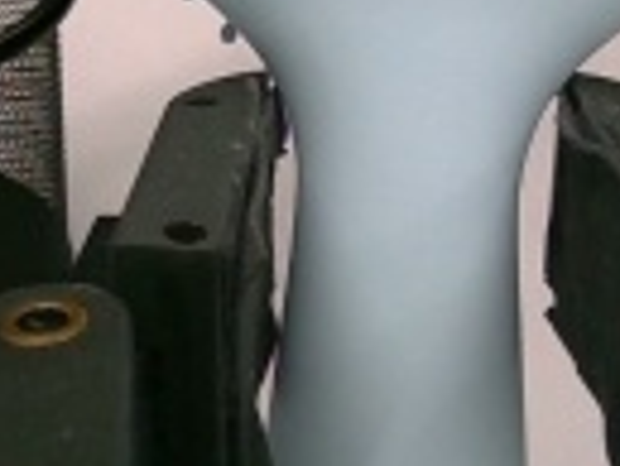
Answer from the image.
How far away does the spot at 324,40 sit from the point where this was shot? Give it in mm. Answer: 91 millimetres
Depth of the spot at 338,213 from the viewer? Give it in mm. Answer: 92 millimetres
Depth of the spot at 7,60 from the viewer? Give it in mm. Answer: 206 millimetres
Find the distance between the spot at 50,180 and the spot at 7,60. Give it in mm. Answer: 49 millimetres
